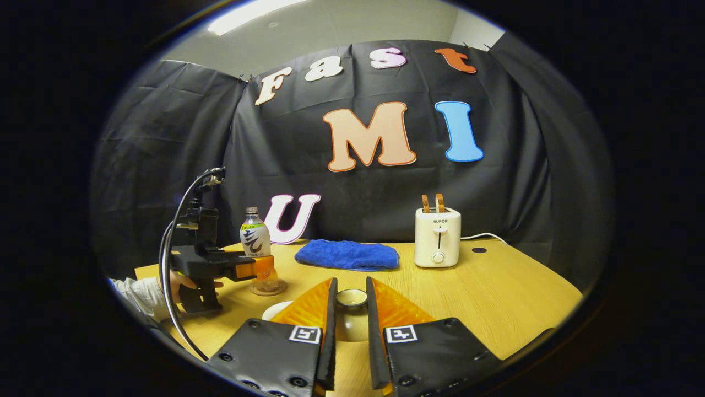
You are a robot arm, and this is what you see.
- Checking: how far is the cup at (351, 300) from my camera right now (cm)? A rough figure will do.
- 12 centimeters
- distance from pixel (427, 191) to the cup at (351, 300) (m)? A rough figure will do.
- 0.63 meters
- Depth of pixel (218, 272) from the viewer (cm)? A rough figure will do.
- 19 centimeters
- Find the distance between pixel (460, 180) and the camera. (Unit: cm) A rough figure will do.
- 60 centimeters
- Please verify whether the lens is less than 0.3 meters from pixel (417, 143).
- no
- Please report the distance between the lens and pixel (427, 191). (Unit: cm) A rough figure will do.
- 66 centimeters
